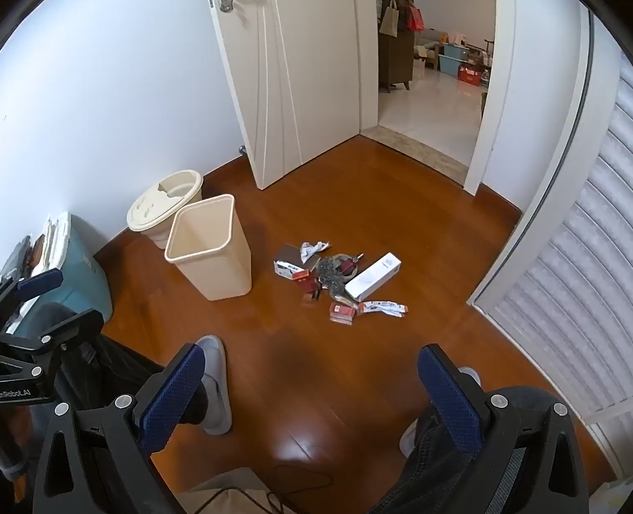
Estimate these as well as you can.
**Give the 3D distance separating the point at (222, 144) and the point at (212, 288). Roughly is fine.**
79 cm.

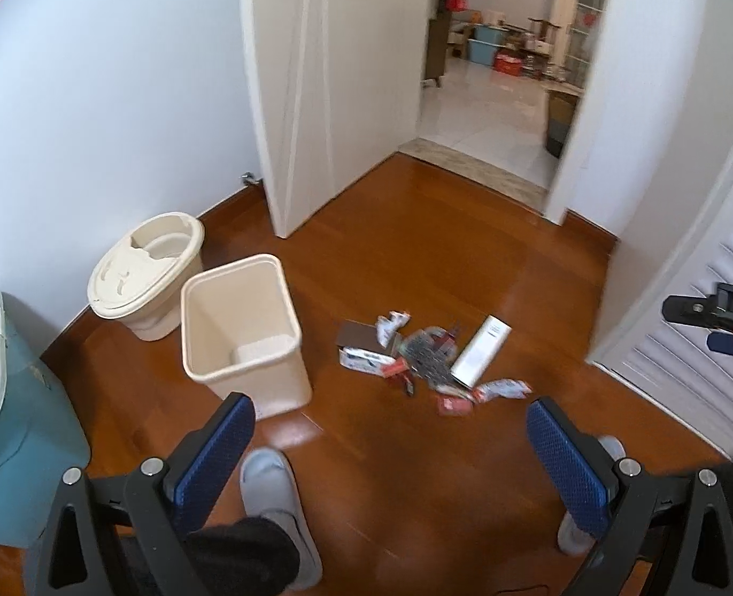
**Give the 3D distance separating the point at (386, 137) and the point at (432, 91). Roughly is fine.**
137 cm.

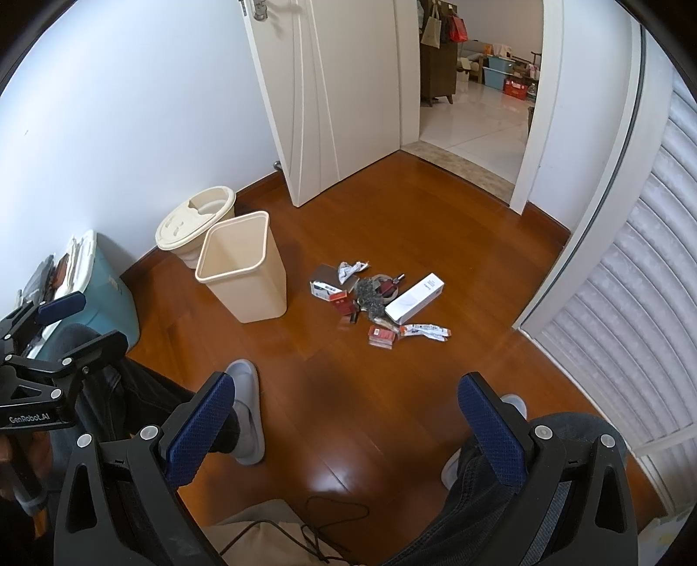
**Give the 3D distance separating the point at (340, 222) and the point at (193, 128). Roughly is fine.**
76 cm.

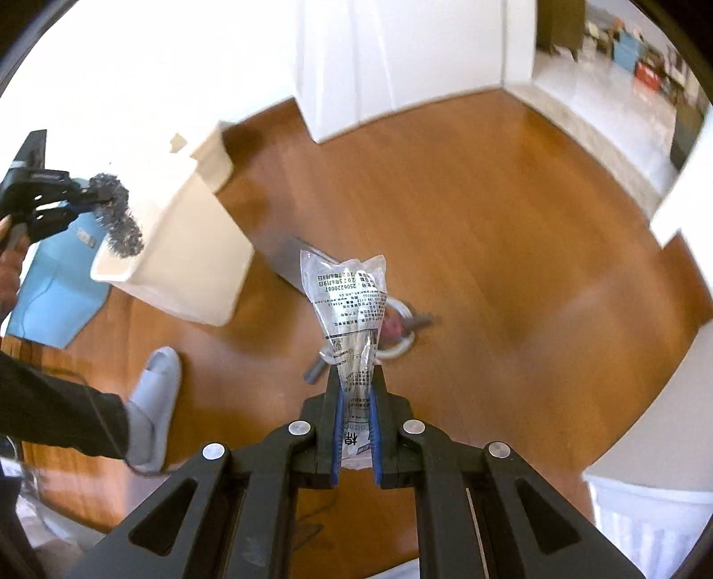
**Give the 3D distance separating the point at (349, 288) and the point at (419, 105). Roughly is fine.**
85 cm.

